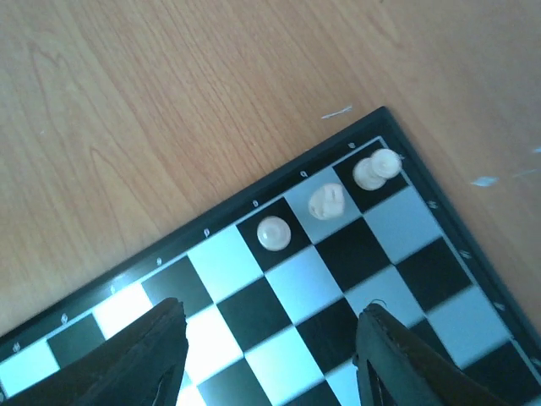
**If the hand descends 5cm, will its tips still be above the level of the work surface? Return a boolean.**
True

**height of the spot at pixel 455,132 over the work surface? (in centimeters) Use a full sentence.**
Measured up from the work surface, the spot at pixel 455,132 is at 0.0cm.

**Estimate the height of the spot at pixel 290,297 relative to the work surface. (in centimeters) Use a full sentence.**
Measured up from the work surface, the spot at pixel 290,297 is at 1.7cm.

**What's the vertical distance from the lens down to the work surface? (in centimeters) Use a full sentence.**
The lens's height over the work surface is 20.1cm.

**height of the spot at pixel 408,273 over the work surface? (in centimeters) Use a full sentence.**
The spot at pixel 408,273 is 1.6cm above the work surface.

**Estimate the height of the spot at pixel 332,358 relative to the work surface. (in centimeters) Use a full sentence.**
Measured up from the work surface, the spot at pixel 332,358 is at 1.7cm.

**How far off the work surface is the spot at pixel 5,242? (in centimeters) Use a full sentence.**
Measured up from the work surface, the spot at pixel 5,242 is at 0.0cm.

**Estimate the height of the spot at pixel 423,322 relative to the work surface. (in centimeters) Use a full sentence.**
Measured up from the work surface, the spot at pixel 423,322 is at 1.6cm.

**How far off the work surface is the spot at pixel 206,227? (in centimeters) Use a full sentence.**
Relative to the work surface, the height of the spot at pixel 206,227 is 1.7cm.

